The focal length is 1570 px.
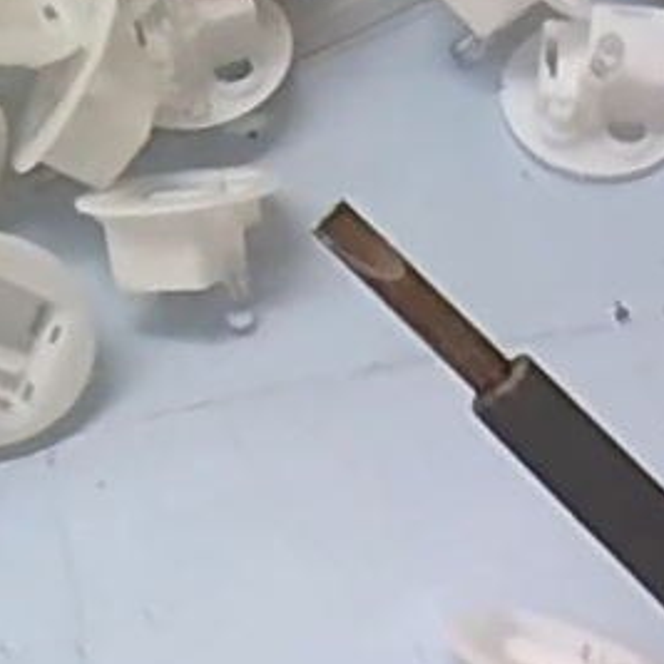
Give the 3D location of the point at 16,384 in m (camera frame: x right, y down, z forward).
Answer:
(-0.049, 0.008, 0.247)

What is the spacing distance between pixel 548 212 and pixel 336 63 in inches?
1.90

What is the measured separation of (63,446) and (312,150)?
0.221 ft

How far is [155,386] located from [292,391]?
0.073 ft

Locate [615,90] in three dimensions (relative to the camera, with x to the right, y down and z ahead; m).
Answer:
(0.048, -0.041, 0.261)

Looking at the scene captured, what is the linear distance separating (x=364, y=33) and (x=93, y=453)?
91 mm

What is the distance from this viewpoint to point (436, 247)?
0.265 m

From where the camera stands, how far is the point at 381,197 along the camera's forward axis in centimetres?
26.9

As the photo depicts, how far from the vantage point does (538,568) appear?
0.234 meters

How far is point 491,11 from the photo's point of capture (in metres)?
0.262

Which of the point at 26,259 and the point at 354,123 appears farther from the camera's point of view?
the point at 354,123

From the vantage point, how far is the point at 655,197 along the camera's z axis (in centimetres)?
26.4

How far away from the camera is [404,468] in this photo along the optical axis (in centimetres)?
24.4

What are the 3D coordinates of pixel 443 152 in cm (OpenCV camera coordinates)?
(1.9, -3.1, 27.1)

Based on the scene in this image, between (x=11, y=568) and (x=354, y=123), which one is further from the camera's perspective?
(x=354, y=123)

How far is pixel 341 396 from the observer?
0.252 meters

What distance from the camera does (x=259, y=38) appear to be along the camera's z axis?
0.264 m

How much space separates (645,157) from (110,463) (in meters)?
0.103

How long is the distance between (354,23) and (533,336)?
7.1 cm

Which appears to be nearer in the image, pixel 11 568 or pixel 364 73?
pixel 11 568

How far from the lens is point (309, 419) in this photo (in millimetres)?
250
